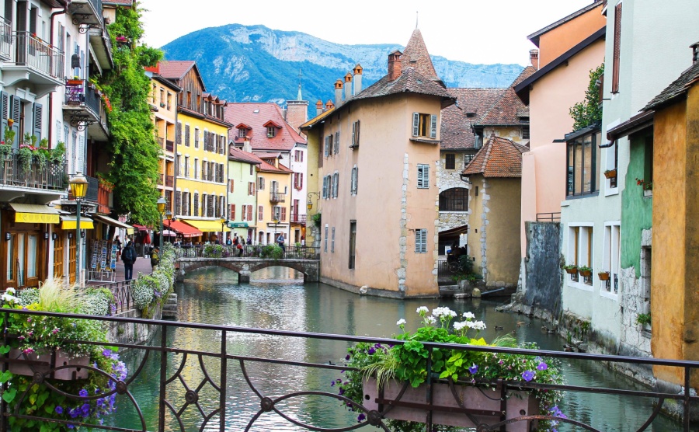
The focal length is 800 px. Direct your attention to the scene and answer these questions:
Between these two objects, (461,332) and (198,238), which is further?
(198,238)

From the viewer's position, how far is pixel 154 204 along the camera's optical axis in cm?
3578

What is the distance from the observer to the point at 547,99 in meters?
31.5

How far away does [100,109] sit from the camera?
28344 millimetres

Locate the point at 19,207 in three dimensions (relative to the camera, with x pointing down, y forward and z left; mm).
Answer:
(-213, 18984, 7872)

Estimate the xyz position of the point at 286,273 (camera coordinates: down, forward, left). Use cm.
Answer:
(416, 5800, 462)

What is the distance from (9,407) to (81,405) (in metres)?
0.58

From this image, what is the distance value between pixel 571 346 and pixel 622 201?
225 inches

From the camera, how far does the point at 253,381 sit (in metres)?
17.1

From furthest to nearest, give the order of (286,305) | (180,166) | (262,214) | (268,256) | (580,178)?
(262,214)
(180,166)
(268,256)
(286,305)
(580,178)

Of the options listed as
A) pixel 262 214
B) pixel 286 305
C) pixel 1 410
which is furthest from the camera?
pixel 262 214

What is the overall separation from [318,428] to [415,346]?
1.03 metres

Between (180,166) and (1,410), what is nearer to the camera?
(1,410)

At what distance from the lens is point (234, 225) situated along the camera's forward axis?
2726 inches

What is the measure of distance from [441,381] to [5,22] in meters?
16.4

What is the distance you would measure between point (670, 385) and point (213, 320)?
18.4 meters

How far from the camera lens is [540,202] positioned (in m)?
32.2

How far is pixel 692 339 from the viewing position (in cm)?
1259

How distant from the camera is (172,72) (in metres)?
58.2

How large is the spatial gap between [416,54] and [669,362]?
54.5 meters

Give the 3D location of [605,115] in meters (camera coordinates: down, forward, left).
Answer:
(-2.47, 19.56, -6.30)

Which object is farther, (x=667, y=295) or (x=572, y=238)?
(x=572, y=238)

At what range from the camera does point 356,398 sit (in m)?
5.43
